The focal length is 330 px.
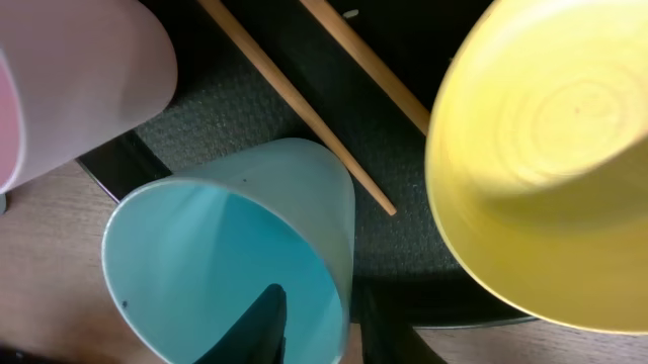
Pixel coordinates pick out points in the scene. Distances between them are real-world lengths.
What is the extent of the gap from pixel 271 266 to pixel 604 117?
14.7cm

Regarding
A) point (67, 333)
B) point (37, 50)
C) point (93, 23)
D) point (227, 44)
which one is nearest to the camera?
point (37, 50)

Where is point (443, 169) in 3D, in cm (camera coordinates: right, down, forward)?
(4.5, -0.4, 11.9)

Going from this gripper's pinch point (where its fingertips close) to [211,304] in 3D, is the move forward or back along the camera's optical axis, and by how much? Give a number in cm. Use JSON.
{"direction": "forward", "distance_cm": 2.9}

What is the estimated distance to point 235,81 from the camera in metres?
0.16

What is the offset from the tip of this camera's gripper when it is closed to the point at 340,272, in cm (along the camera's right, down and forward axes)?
(0.5, -1.0, -0.7)

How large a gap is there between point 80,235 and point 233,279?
0.17 metres

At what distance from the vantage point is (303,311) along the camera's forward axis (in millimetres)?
120

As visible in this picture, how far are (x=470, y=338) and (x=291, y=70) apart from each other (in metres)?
0.18

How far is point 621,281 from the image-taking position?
115 millimetres

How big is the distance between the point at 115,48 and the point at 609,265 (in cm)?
19.6

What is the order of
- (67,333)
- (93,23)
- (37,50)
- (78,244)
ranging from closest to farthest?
(37,50)
(93,23)
(78,244)
(67,333)

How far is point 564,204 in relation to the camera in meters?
0.14

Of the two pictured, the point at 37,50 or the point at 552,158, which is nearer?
the point at 37,50

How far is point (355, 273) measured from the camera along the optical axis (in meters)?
0.18

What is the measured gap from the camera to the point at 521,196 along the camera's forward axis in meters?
0.14

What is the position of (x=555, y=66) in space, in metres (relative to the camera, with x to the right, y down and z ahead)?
(0.088, -0.043, 0.122)

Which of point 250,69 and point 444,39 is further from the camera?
point 250,69

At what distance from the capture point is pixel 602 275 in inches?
4.65

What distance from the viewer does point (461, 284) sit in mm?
166

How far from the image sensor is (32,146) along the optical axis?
92 mm

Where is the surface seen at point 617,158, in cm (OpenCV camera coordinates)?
(11.8, -0.9, 13.0)

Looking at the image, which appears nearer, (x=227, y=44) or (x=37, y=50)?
(x=37, y=50)

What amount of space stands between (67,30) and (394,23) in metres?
0.11

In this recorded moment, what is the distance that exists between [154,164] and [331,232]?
137 millimetres

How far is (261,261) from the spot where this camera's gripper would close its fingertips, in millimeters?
59

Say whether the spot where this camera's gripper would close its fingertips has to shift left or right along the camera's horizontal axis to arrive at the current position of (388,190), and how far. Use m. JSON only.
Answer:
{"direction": "right", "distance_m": 0.033}
